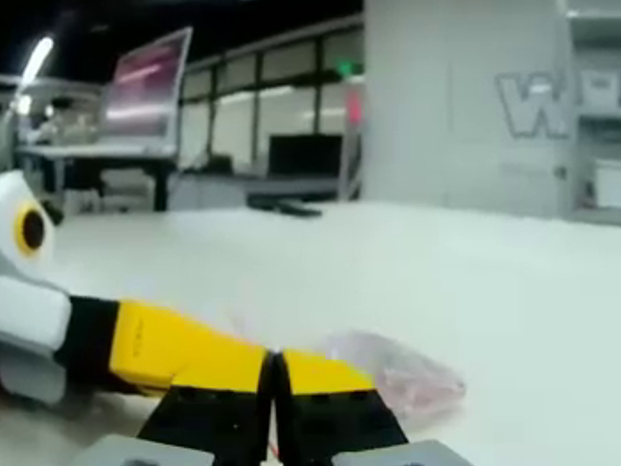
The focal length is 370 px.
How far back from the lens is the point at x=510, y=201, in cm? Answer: 249.6 cm
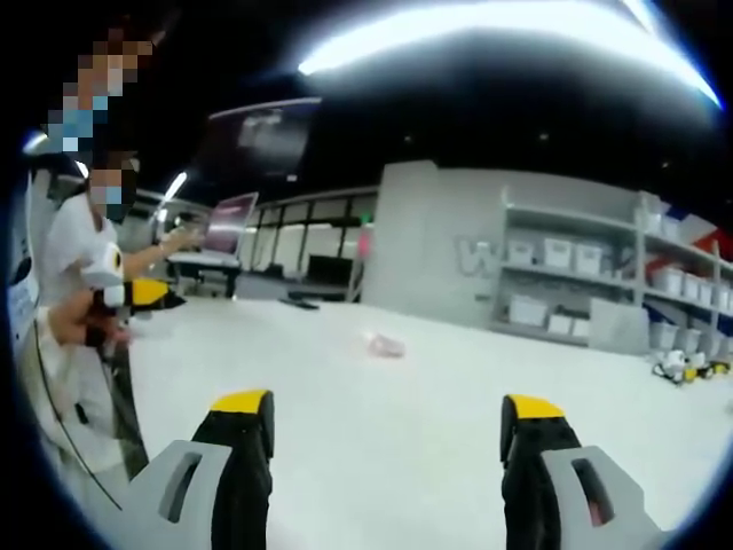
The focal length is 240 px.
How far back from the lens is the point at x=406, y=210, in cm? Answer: 311.6 cm
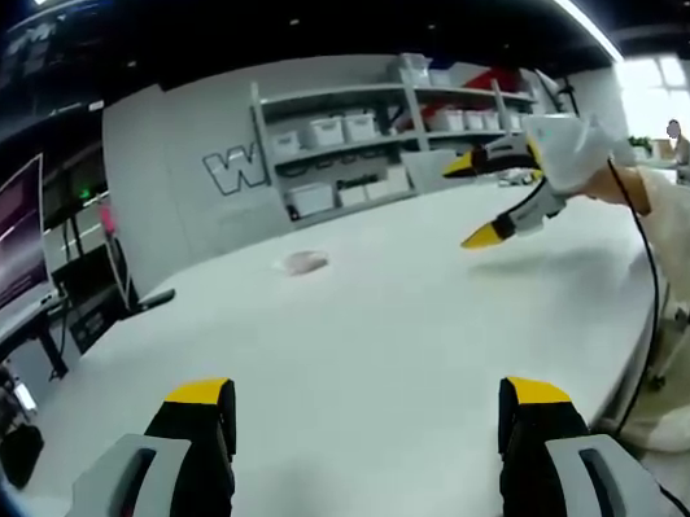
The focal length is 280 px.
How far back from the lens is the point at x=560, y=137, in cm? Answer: 15.8 cm
